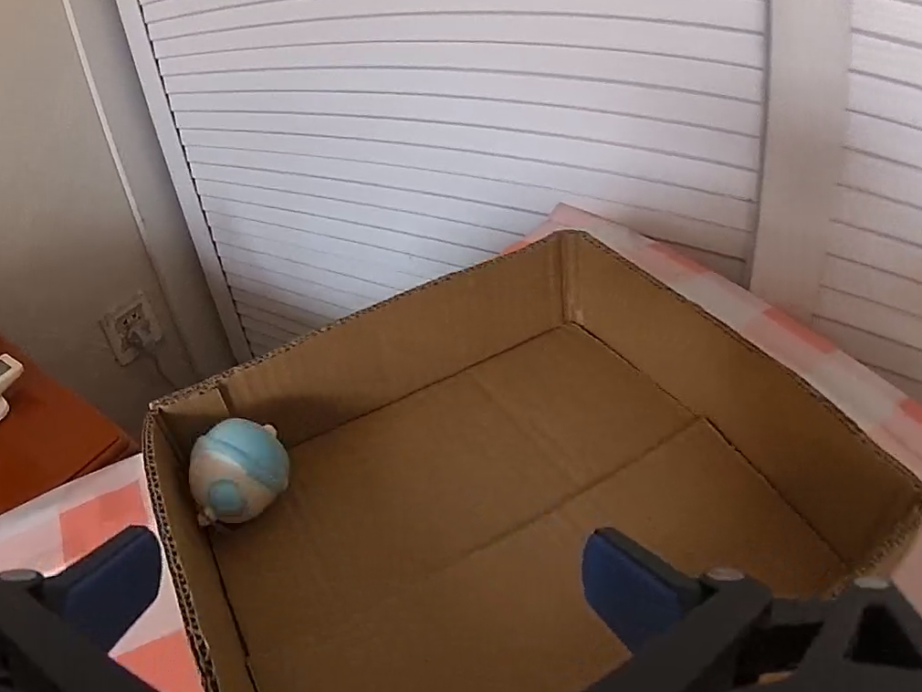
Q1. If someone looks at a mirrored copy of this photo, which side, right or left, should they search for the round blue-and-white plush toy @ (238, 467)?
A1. Right.

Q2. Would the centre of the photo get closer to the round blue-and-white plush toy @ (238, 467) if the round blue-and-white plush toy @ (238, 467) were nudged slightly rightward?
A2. Yes.

